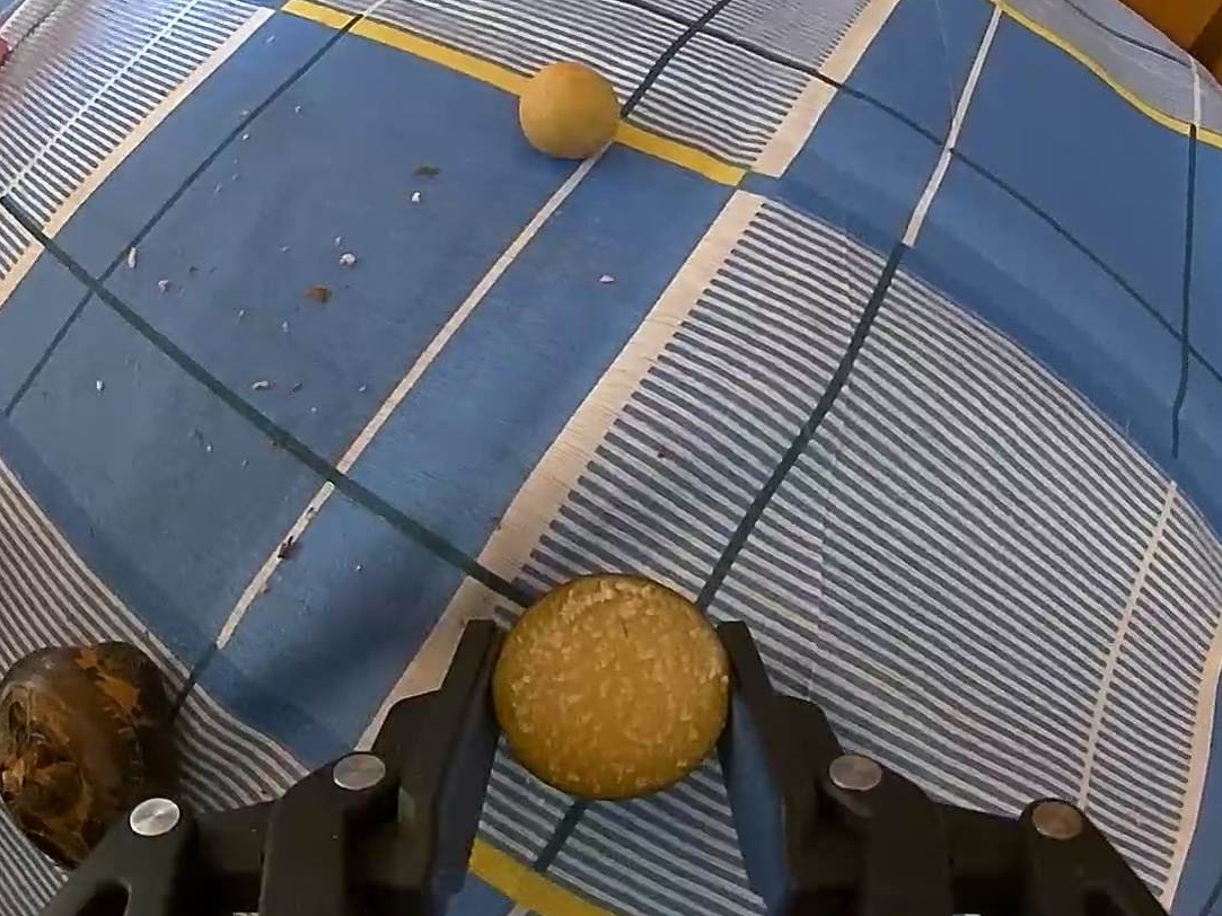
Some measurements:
Prompt: which is bigger, the round tan fruit at <612, 686> or the small tan ball-shaped fruit at <570, 111>, in real life?
Response: The round tan fruit.

Prompt: To reach the small tan ball-shaped fruit at <570, 111>, which is stationary, would the round tan fruit at <612, 686> move closer to the camera or farther from the camera?
Response: Farther.

Prompt: On the image's horizontal axis, does the dark fruit at <79, 746> fall left or right of the round tan fruit at <612, 686>?
Response: Left.

